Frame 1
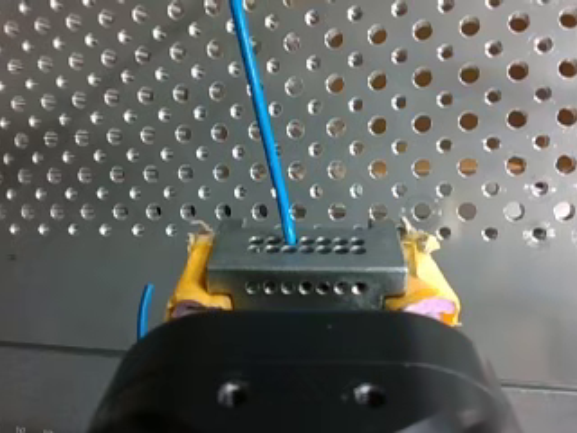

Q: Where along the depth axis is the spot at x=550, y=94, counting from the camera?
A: approx. 0.244 meters
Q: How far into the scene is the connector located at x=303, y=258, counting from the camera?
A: approx. 0.117 meters
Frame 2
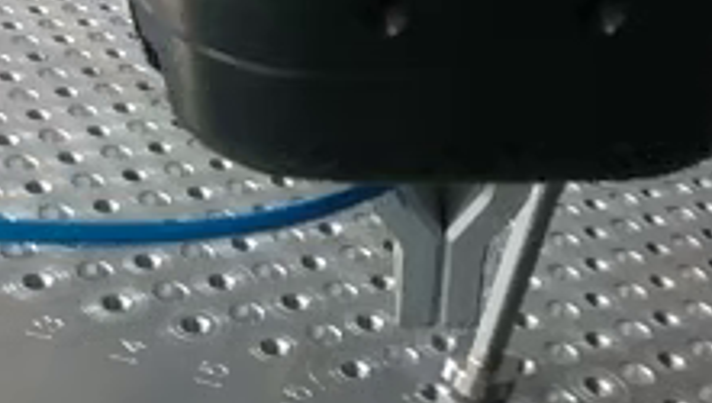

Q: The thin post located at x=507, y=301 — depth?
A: approx. 0.223 meters
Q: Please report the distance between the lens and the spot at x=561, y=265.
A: approx. 0.295 meters
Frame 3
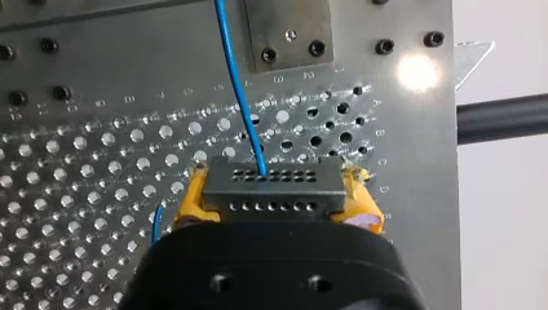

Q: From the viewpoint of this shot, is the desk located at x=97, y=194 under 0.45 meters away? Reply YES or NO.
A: YES
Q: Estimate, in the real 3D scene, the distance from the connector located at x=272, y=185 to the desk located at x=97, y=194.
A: approx. 0.209 meters
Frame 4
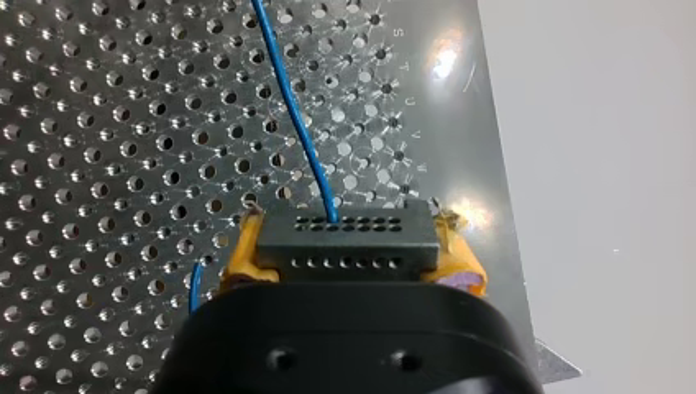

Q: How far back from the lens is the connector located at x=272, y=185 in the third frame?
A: approx. 0.118 meters
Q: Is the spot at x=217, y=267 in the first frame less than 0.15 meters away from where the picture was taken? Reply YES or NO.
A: YES
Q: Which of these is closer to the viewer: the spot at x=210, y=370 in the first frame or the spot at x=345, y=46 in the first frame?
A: the spot at x=210, y=370 in the first frame
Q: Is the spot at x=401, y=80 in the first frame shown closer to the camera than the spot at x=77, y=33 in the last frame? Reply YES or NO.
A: YES
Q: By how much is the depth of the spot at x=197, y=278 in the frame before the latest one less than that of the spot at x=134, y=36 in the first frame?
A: 0.213 meters
